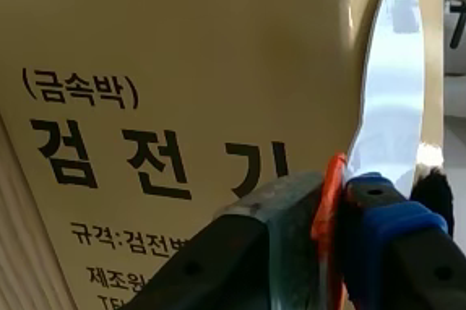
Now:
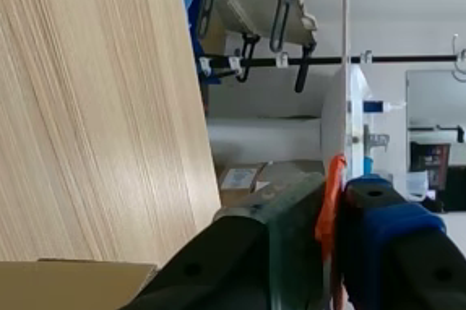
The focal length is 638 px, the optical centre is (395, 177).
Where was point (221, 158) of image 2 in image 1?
hidden
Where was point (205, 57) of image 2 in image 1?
hidden
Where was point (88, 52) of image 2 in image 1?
out of view
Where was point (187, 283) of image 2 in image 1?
on the gripper
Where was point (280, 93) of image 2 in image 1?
hidden
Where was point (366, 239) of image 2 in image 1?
on the gripper
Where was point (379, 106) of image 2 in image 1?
out of view
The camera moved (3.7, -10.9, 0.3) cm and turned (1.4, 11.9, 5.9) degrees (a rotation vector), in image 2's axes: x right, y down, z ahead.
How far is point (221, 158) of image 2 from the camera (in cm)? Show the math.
Same point in image 1: hidden, so can't triangulate
Estimated depth: about 235.4 cm
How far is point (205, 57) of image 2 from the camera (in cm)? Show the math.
Same point in image 1: hidden, so can't triangulate
Estimated depth: about 187.8 cm
